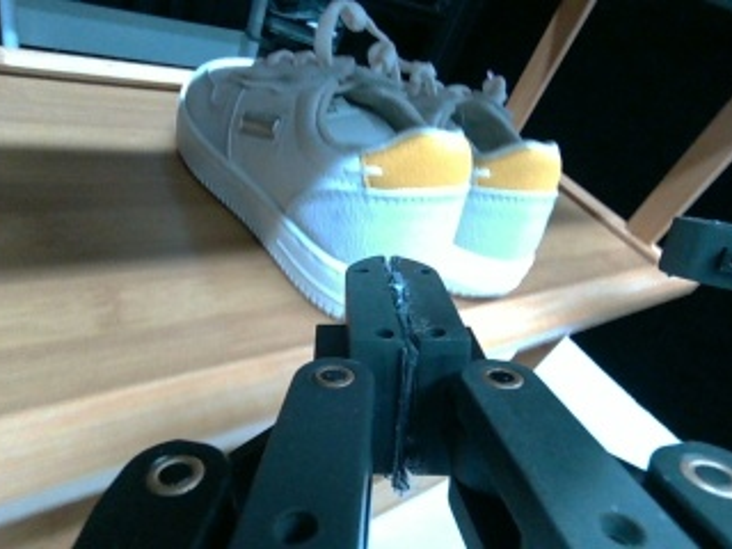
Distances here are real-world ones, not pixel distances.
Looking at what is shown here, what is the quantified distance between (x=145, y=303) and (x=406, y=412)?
0.106 m

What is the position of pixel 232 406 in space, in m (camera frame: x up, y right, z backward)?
(-0.036, -0.037, -0.136)

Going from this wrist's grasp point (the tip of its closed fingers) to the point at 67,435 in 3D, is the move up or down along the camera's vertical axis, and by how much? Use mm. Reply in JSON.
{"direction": "down", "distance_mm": 31}

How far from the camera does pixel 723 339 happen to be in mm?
929

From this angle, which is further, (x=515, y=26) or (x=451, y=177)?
(x=515, y=26)

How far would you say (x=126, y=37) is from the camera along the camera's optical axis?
159.1 cm

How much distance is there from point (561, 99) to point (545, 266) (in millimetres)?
1128

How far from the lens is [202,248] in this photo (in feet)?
0.602

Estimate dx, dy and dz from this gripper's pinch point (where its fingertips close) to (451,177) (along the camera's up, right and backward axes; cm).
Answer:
(3.9, 2.3, -4.7)

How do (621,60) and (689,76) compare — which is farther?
(621,60)

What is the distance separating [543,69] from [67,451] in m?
0.382

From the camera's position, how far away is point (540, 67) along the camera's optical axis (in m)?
0.374

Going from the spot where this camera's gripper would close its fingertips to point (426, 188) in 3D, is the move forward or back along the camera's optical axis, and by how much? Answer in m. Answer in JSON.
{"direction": "forward", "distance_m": 0.046}

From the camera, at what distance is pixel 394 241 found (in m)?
0.169

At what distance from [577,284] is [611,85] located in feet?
3.564

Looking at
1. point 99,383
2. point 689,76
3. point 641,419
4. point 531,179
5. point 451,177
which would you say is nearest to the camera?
point 99,383

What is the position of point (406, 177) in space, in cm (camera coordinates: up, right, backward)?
(3.1, 1.2, -15.7)

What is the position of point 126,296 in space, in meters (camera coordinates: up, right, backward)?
(-0.007, -0.075, -0.153)

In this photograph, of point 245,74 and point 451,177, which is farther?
point 245,74

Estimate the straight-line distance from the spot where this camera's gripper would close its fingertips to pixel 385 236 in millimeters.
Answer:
57

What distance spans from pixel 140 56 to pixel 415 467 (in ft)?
6.310

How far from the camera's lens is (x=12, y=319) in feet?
0.435

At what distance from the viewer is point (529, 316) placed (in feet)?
0.729

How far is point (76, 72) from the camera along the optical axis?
0.238 m

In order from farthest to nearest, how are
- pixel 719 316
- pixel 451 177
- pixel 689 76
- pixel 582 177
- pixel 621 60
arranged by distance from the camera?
pixel 582 177 > pixel 621 60 > pixel 689 76 > pixel 719 316 > pixel 451 177

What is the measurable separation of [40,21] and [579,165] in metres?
1.571

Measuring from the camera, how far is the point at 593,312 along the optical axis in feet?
0.810
